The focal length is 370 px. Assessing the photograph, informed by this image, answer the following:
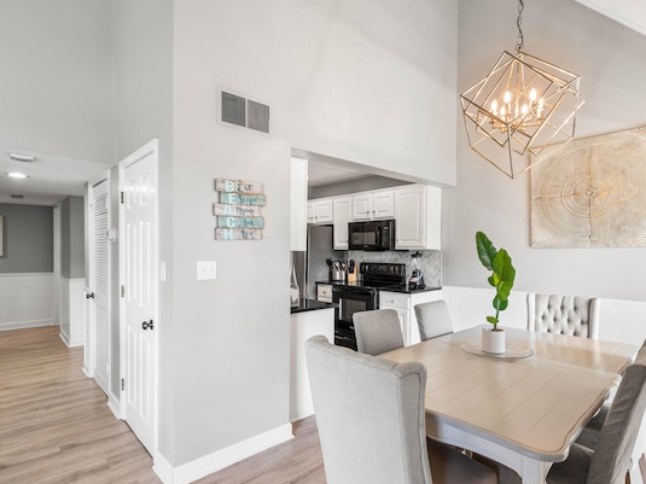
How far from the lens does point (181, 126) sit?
87.7 inches

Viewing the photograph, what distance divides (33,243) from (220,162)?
6306 mm

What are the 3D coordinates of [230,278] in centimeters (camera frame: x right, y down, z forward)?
(-60, 23, 242)

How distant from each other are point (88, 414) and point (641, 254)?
5021 mm

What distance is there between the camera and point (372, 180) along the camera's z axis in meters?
5.40

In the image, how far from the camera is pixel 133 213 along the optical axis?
2815mm

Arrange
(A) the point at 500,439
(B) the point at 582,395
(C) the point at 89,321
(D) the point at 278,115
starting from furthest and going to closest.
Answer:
(C) the point at 89,321 → (D) the point at 278,115 → (B) the point at 582,395 → (A) the point at 500,439

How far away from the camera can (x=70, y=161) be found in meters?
3.06

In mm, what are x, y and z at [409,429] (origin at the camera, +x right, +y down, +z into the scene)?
(275, 589, 1157)

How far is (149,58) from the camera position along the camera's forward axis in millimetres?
2516

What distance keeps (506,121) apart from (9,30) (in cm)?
348

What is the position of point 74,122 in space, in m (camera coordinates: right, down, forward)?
(-1.95, -0.94, 3.00)

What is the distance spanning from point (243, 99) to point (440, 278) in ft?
10.9

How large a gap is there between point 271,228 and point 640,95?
3.47 metres

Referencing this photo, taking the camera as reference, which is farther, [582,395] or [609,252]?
[609,252]

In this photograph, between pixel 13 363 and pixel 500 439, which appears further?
pixel 13 363

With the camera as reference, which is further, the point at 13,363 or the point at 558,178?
the point at 13,363

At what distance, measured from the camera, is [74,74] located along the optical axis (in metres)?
3.01

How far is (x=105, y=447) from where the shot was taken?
269 cm

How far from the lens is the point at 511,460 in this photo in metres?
1.27

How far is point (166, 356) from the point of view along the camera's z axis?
228 centimetres

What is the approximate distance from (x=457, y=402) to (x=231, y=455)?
1617mm

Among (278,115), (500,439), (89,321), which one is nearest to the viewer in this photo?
(500,439)
